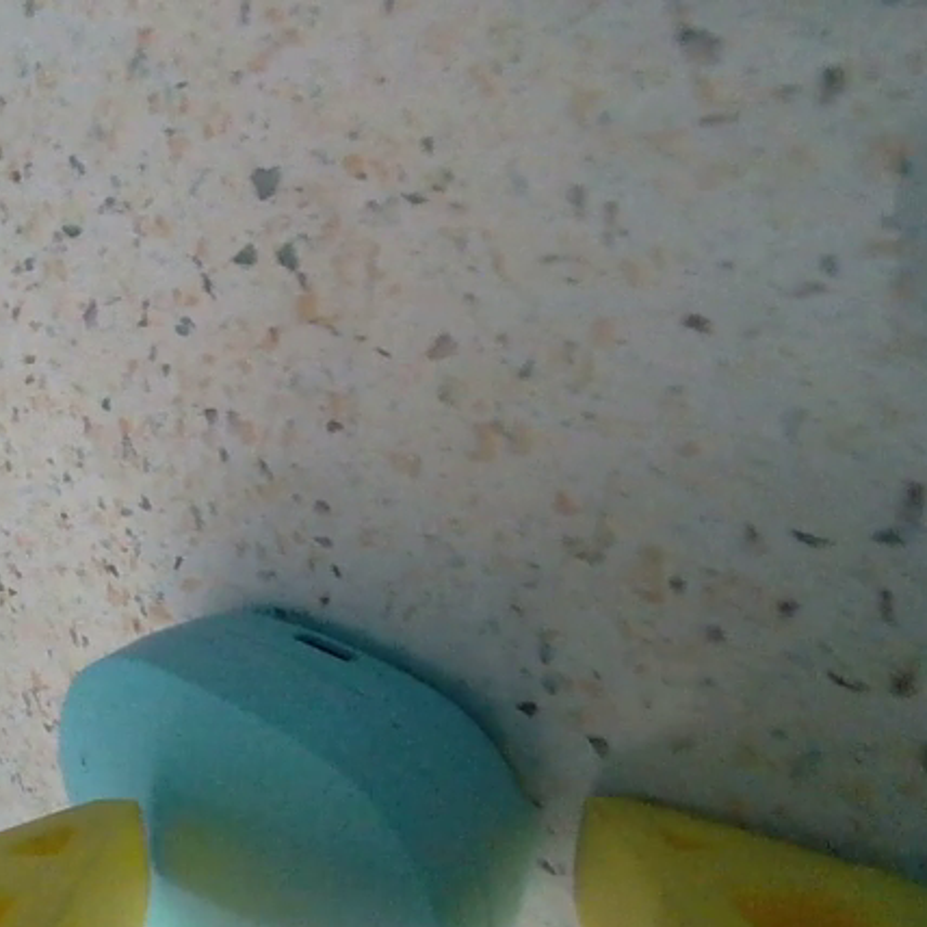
Prompt: The charging case near (304, 804) - up or down from the gripper's centerline in the wrist image? Tell me briefly.
Response: Should be up.

Prompt: How far should the hand move laterally to line up with the charging case near (304, 804)? Reply in plain English.
Response: Roughly 0.2 in to the left for the charging case near (304, 804).

